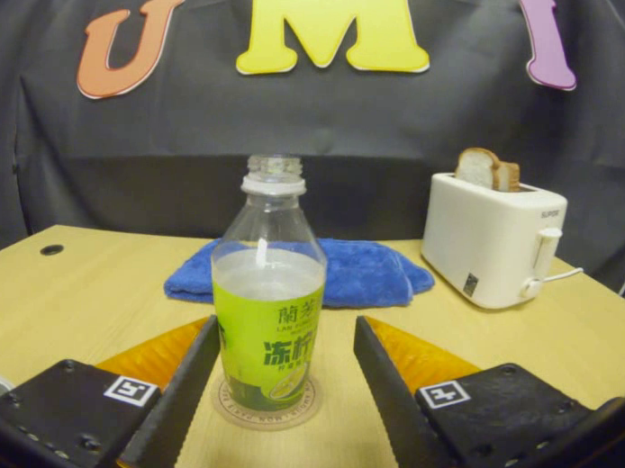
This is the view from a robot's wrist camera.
Suppose a laser rangefinder on the camera measures both. Which reflection returns sooner, the white toaster or the bottle at (267, 259)?

the bottle

If I'm facing the camera, should I look to my right or left of the bottle at (267, 259) to find the white toaster?

left

Sliding the bottle at (267, 259) straight sideways in the image until it meets the white toaster, which direction would it travel: right or left?

right

